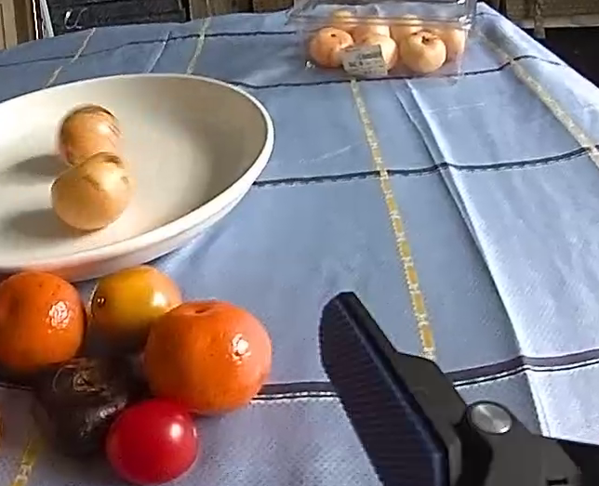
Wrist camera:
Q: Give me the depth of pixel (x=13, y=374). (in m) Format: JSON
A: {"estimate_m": 0.229}
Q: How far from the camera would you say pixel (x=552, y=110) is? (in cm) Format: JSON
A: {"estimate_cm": 41.7}
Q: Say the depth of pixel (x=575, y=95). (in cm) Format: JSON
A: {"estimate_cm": 43.5}
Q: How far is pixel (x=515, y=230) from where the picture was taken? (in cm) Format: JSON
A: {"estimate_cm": 30.4}
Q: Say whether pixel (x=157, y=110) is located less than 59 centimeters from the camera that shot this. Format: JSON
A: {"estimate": true}
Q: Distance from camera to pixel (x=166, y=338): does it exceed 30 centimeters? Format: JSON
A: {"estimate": false}
